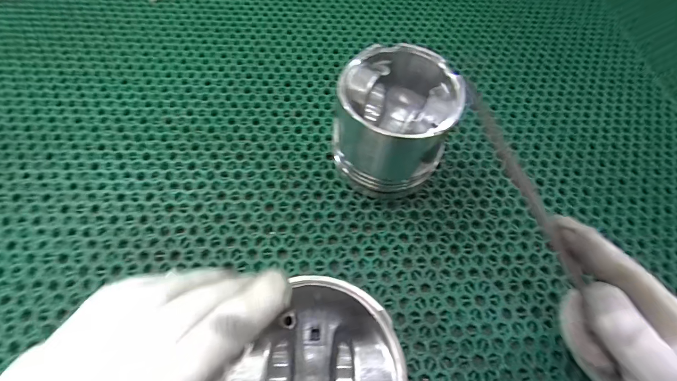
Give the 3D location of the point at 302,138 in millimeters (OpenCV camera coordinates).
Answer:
(-34, -50, 335)

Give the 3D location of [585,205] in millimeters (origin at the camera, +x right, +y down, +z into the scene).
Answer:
(222, 13, 314)

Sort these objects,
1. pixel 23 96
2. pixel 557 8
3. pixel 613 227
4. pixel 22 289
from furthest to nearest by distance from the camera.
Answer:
pixel 557 8 > pixel 23 96 > pixel 613 227 > pixel 22 289

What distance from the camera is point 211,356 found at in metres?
0.153

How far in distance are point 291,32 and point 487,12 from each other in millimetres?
251

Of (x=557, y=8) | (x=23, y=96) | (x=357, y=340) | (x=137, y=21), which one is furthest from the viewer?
(x=557, y=8)

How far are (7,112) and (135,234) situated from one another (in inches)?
7.47

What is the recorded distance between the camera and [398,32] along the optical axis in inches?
16.45

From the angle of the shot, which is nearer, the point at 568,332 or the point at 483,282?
the point at 568,332

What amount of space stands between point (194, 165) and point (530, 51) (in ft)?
1.304

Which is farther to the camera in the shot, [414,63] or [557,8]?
[557,8]

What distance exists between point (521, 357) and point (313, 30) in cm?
38.2

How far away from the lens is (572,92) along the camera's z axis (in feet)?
1.260

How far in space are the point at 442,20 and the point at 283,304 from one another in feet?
1.339

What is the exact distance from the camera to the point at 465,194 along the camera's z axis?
316mm

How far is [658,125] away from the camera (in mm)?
365

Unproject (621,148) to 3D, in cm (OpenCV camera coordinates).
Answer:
(28.2, -4.2, 34.8)

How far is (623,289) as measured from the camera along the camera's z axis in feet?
0.649

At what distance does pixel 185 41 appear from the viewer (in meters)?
0.389

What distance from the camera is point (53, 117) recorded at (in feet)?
1.082

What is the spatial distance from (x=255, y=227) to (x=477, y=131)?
0.235m

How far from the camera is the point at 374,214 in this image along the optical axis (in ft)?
0.991
